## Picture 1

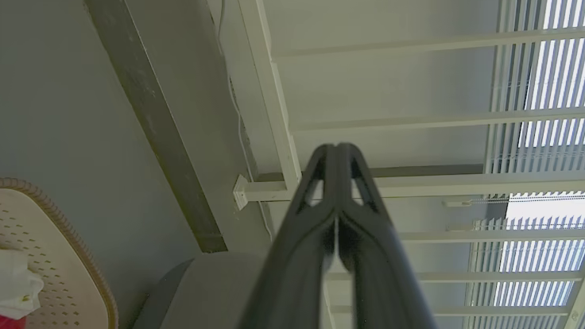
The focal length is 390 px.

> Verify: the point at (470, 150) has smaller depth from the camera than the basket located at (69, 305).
no
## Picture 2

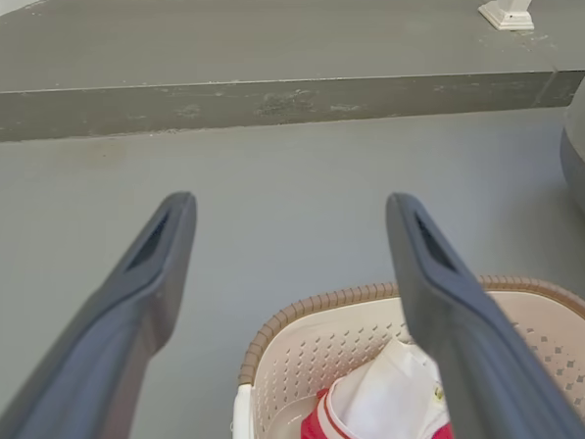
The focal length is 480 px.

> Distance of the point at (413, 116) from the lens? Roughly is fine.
about 695 millimeters
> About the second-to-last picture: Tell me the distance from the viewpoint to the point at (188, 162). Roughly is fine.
about 828 millimeters
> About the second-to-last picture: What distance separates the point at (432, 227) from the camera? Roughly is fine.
about 1171 millimeters
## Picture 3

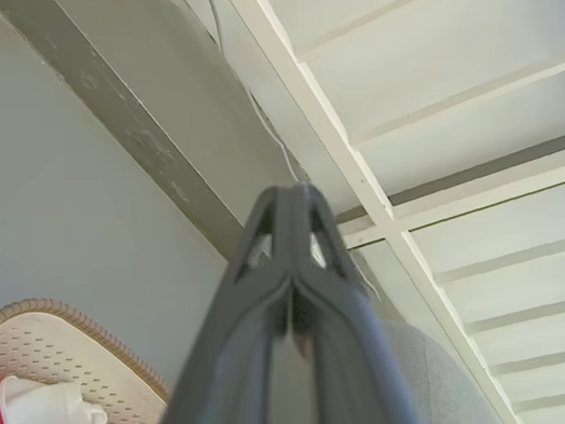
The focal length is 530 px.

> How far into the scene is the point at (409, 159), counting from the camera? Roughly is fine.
about 1129 millimeters
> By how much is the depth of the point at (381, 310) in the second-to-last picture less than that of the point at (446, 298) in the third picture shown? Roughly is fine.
773 millimeters
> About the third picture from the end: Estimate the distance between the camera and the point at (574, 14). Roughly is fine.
about 703 millimeters
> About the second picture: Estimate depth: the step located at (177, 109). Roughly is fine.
about 589 millimeters
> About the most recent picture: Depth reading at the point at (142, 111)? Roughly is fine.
about 711 millimeters
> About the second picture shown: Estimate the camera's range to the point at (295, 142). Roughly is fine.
about 629 millimeters
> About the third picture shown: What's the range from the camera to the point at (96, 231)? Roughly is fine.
about 663 millimeters
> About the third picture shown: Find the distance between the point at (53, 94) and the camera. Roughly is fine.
about 663 millimeters
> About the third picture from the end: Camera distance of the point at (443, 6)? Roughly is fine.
about 871 millimeters
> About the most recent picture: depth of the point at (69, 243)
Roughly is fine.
about 621 millimeters
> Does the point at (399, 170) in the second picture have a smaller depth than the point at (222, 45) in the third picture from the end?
yes
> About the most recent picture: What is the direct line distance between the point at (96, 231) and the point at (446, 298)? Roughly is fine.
about 758 millimeters
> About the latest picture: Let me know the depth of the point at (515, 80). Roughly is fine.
about 774 millimeters
